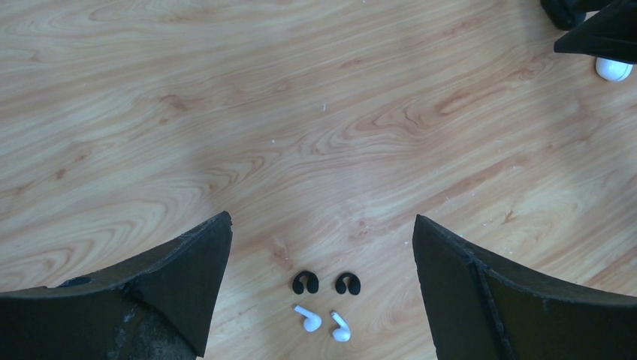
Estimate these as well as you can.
Okay, pixel (573, 331) versus pixel (221, 319): which one's closer to the camera? pixel (573, 331)
Okay, pixel (143, 59) versus pixel (372, 128): which one's closer to the camera? pixel (143, 59)
What's the depth to pixel (345, 211) (mm)? No need to be exact. 348 millimetres
